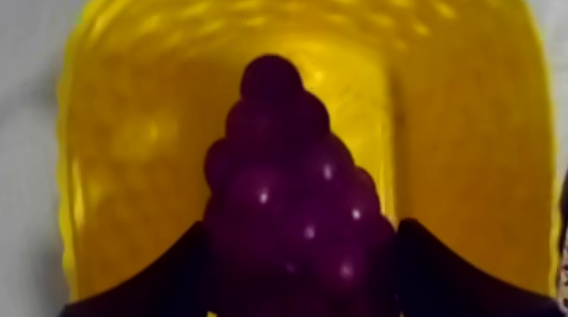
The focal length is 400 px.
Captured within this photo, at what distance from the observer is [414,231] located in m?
0.114

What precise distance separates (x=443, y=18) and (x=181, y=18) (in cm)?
12.9

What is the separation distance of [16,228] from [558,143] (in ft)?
1.337

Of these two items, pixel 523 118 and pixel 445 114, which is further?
pixel 445 114

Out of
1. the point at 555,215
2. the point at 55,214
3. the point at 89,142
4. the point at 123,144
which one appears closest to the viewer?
the point at 555,215

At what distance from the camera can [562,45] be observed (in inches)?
9.27

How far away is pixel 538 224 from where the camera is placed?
133 millimetres

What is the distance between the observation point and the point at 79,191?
13.6 centimetres

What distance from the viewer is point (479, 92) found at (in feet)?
0.558

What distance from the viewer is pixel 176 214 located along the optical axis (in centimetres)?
22.6

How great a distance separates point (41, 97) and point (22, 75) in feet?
0.097

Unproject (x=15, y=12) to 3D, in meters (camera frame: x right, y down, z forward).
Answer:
(-0.220, -0.117, 0.252)

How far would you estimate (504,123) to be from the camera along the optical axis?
155 mm

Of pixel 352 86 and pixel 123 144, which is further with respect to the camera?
pixel 352 86

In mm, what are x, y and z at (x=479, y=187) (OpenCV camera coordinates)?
(96, 15, 178)

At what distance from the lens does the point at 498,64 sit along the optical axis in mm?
152

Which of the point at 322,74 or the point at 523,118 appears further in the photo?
the point at 322,74

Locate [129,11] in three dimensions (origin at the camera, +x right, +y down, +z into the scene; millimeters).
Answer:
(-66, -62, 151)

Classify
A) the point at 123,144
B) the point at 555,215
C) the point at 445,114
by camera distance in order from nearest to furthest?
the point at 555,215 → the point at 123,144 → the point at 445,114

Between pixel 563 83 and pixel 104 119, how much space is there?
11.68 inches

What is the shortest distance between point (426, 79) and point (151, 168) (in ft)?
0.522

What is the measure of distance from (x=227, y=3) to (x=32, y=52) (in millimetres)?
177

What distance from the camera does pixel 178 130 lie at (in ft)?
0.755
